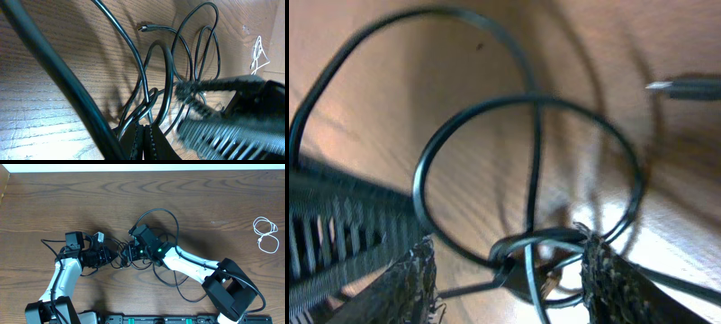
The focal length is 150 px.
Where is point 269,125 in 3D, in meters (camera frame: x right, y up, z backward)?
(0.069, -0.025, -0.078)

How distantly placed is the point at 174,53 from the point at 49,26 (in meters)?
0.163

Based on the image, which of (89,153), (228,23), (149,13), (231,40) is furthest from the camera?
(231,40)

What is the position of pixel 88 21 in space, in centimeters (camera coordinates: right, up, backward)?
(-4.9, 5.3, -12.9)

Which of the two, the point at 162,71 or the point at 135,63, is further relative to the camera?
the point at 162,71

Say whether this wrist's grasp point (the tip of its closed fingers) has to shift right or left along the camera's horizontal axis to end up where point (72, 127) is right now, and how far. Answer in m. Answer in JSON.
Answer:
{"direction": "left", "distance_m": 0.066}

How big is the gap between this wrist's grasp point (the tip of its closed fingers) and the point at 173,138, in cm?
19.2

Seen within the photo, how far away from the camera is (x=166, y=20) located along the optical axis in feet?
0.648

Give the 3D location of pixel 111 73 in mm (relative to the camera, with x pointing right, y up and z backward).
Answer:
(-34, 7, -154)

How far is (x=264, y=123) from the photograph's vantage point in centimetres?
8.0

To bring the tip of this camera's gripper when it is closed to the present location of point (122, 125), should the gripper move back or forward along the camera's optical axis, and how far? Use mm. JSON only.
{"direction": "forward", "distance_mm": 65}

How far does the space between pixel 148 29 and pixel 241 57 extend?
0.421m

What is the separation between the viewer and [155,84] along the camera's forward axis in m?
0.204

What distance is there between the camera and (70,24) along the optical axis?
0.119 metres

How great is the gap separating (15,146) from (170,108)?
0.635ft

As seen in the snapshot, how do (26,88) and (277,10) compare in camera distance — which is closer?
(26,88)

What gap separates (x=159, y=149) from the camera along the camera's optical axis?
6.2cm

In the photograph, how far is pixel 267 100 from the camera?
124 mm

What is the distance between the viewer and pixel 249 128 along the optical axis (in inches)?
3.07

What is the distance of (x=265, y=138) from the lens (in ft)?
0.241

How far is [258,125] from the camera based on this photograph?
78mm

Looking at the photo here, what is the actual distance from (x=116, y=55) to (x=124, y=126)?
0.078 metres

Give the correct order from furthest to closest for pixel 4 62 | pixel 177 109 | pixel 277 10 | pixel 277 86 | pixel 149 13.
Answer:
pixel 277 10 > pixel 177 109 > pixel 149 13 > pixel 277 86 > pixel 4 62

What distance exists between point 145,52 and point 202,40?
0.149 m

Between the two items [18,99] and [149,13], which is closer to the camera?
[18,99]

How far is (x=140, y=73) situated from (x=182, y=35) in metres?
0.108

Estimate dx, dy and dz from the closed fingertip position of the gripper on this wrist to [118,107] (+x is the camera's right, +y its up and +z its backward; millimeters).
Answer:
(-28, 3, -72)
